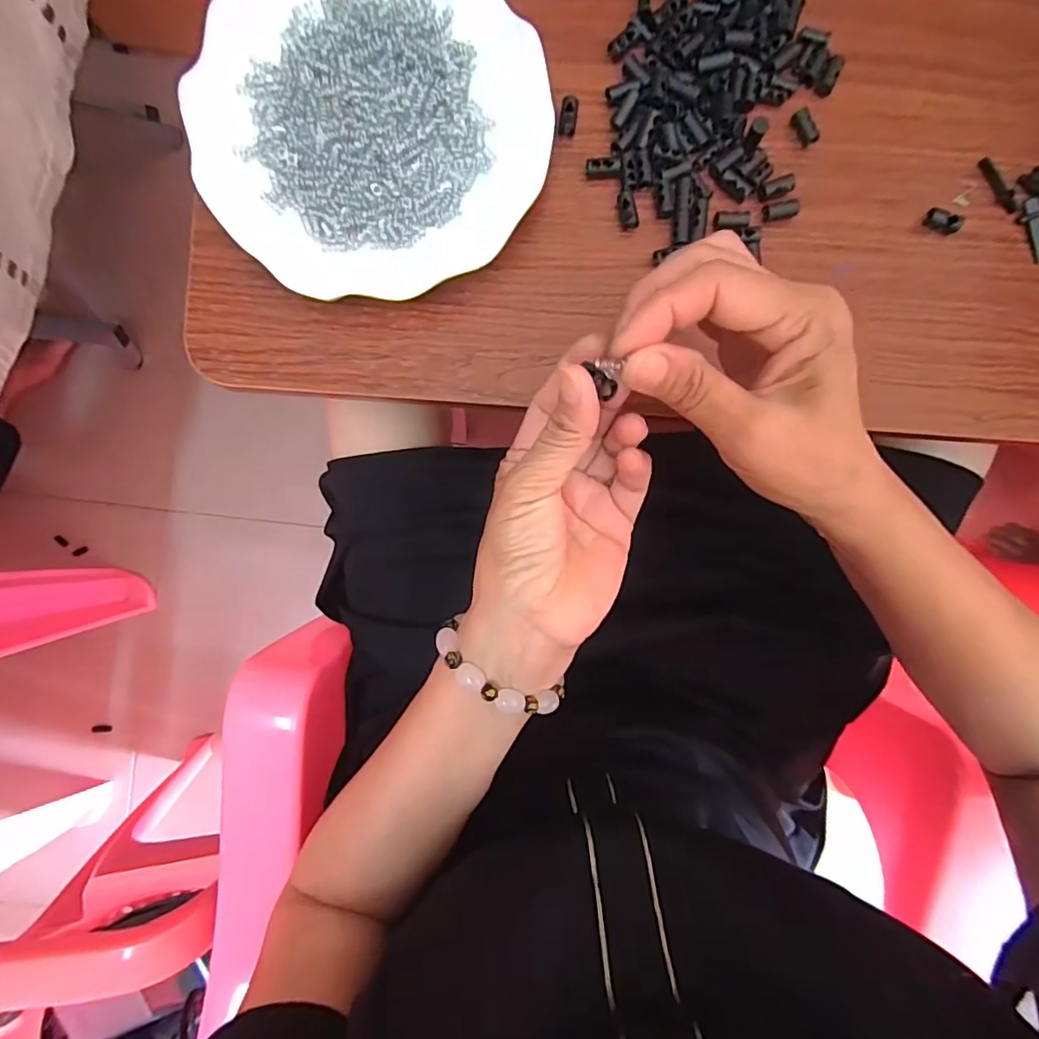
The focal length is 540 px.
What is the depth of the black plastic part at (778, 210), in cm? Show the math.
Opposite edges: (761, 213), (800, 207)
Physical size ≈ 2.2 cm
Size in pixels = √((800 − 761)² + (213 − 207)²) = 39 px
Distance from the camera = focal length × physical size / size in pixels = 540 × 2.2 / 39 = 30.5 cm
